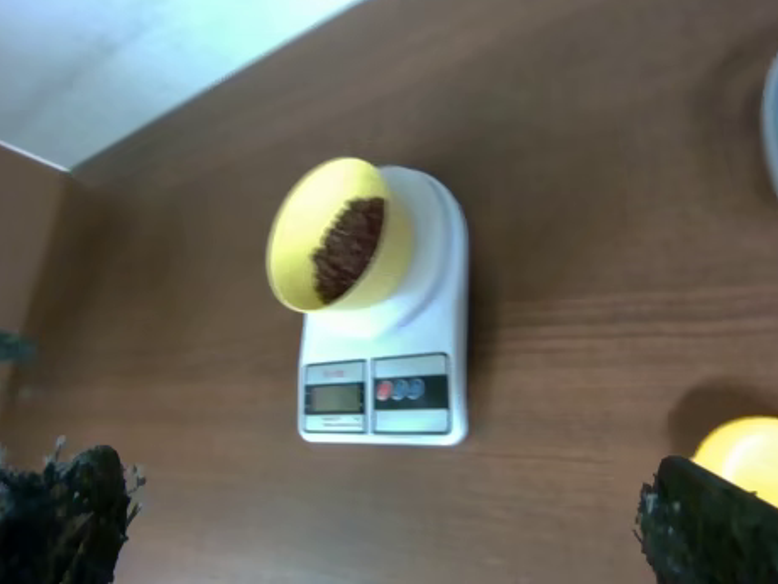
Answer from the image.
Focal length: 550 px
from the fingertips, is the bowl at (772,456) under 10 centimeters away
no

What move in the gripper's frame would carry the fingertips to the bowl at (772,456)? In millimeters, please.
174 millimeters to the right / 107 millimeters down / 124 millimeters forward

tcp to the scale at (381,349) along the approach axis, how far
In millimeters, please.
about 285 millimeters

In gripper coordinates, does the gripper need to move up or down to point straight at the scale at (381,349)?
down

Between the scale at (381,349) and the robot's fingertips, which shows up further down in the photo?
the robot's fingertips

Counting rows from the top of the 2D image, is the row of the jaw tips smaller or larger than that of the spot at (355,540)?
smaller

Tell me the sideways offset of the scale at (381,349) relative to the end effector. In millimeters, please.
11 millimeters to the left

